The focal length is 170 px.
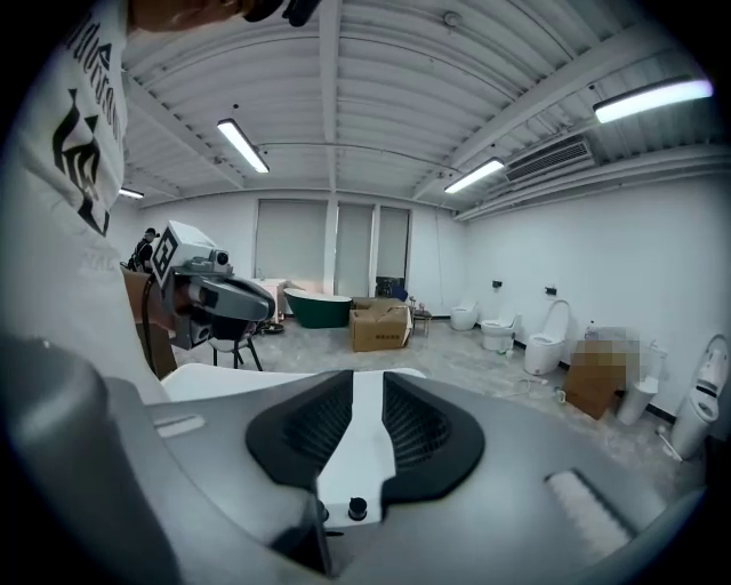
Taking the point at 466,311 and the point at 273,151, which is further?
the point at 466,311

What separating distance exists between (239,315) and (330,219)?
145.49 inches

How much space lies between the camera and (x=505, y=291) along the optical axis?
2815mm

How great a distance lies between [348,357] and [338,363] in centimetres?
20.9

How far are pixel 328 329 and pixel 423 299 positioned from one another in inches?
88.09

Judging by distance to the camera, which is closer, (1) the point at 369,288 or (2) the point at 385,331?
(2) the point at 385,331

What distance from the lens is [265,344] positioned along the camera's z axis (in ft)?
7.328

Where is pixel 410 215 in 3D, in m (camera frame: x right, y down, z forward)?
(0.924, -1.671, 3.726)

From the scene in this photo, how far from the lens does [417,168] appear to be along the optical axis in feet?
8.277

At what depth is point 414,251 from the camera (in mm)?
3794

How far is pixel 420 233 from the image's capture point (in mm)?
3771

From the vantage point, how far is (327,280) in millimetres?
3608

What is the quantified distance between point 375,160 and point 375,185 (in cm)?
85.0

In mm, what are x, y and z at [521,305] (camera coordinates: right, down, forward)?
(2637, 301, 2443)

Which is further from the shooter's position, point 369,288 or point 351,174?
point 369,288

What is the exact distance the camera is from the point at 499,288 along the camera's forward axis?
2.955 meters

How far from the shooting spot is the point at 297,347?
2.273 meters

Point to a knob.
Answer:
(356, 509)
